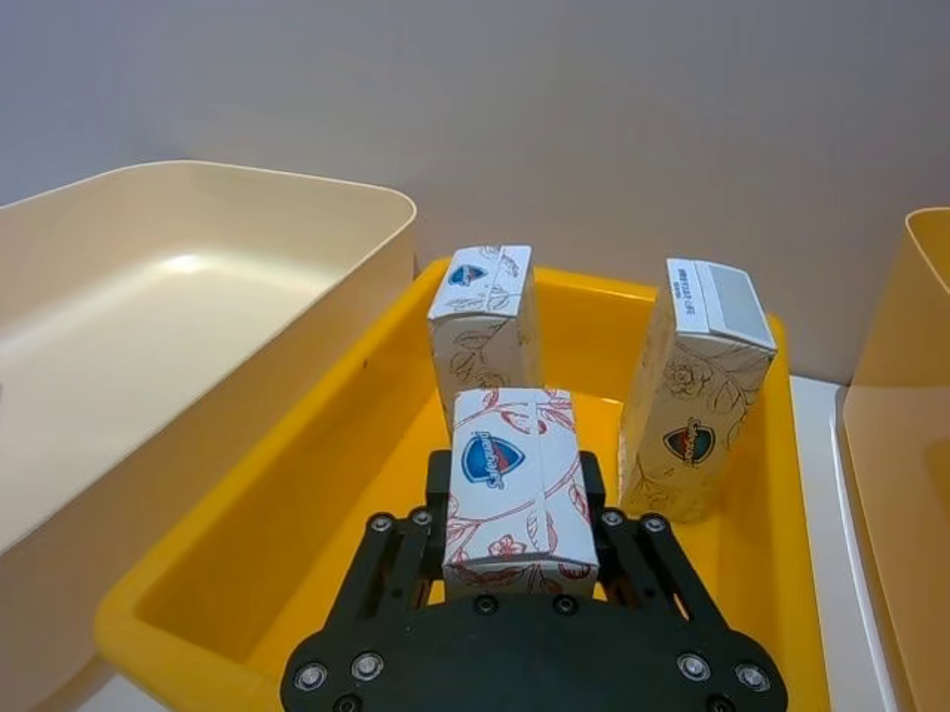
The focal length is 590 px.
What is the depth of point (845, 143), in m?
0.288
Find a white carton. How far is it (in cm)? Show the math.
Pixel: (520, 537)
Edge pixels: (451, 493), (586, 491)
Span in the image = √((586 − 451)² + (493 − 491)²) = 135 px
Physical span ≈ 3.4 cm
Depth = focal length × physical span ÷ span in the image = 590 × 3.4 ÷ 135 = 14.9 cm
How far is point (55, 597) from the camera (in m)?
0.179
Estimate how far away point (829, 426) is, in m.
0.322
